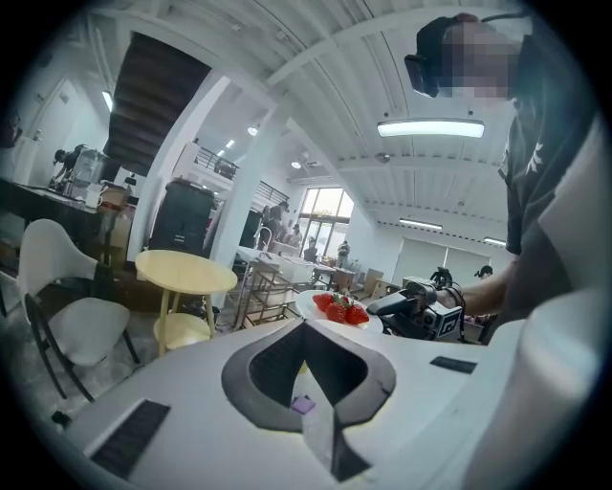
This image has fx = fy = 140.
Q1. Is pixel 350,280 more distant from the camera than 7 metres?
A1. No.

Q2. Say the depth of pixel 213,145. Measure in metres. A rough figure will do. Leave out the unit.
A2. 5.1

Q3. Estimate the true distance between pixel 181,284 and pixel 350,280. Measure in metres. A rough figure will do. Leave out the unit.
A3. 3.5

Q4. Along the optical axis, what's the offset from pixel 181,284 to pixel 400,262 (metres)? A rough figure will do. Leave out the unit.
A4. 4.3

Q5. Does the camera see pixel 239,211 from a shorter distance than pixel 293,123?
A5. Yes.

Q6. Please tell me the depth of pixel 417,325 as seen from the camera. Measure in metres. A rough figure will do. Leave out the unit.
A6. 0.2

